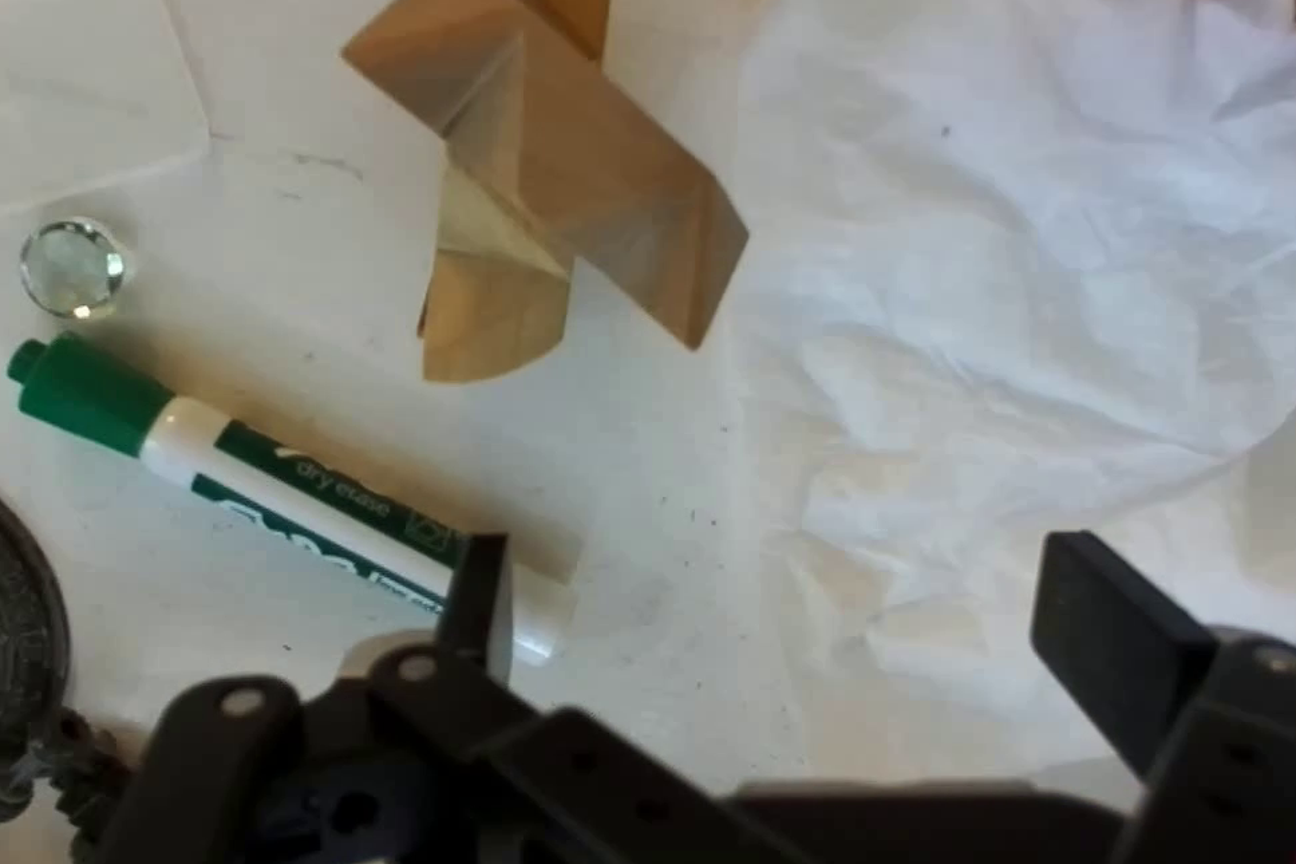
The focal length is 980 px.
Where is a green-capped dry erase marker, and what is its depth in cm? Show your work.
Pixel: (102, 401)
Endpoints: (217, 503), (252, 431)
Span in the image = √((252 − 217)² + (503 − 431)²) = 80 px
True span ≈ 1.6 cm
Depth = focal length × true span ÷ span in the image = 980 × 1.6 ÷ 80 = 19.6 cm
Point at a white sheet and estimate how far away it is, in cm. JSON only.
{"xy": [1090, 182], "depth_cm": 18.9}
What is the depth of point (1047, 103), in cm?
17.9
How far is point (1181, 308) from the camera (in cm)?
20.0
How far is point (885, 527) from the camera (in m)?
0.219
